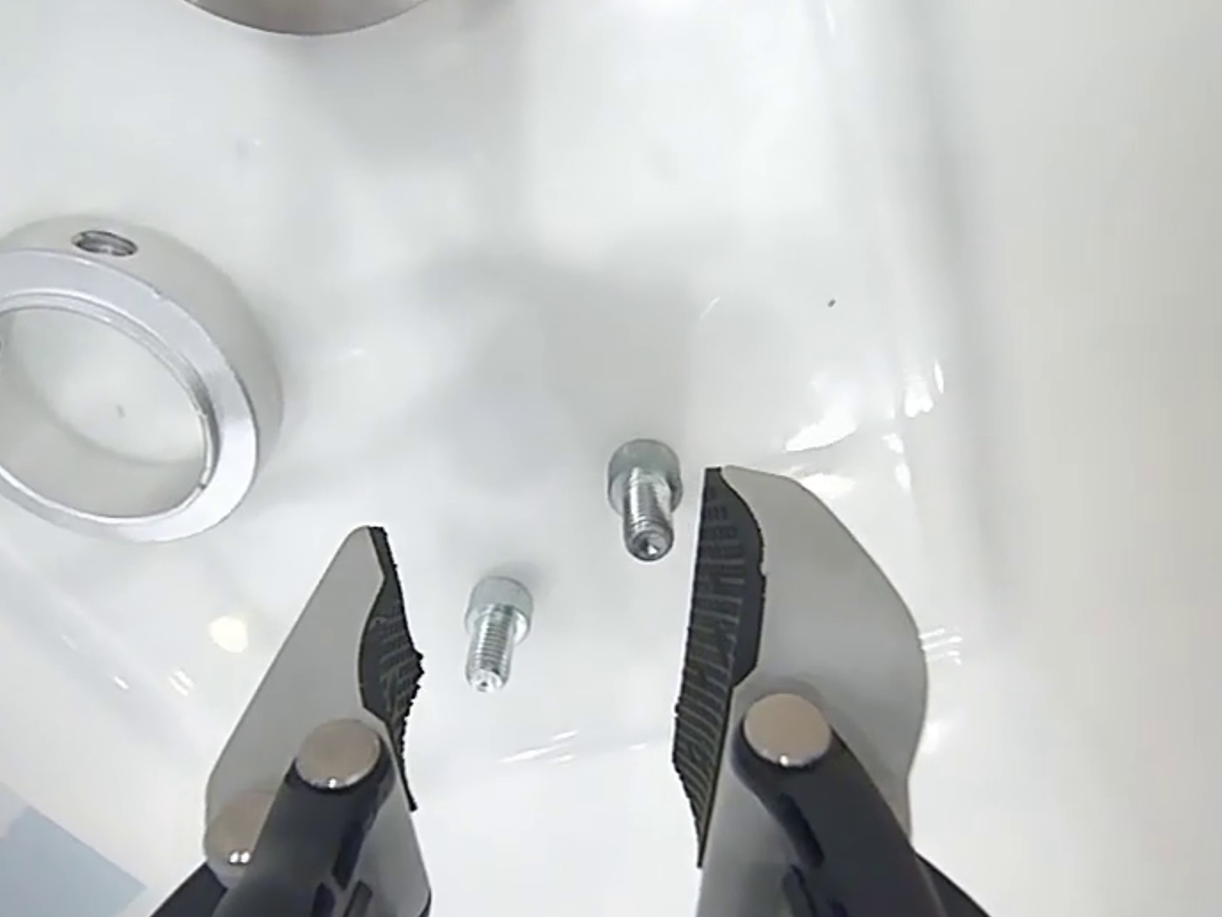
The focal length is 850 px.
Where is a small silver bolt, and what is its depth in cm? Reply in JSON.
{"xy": [497, 619], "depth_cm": 16.0}
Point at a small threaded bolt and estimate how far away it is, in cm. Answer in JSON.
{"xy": [648, 478], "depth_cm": 14.3}
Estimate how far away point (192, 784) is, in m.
0.209
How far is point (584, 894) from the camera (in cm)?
24.3
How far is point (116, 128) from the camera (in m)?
0.113
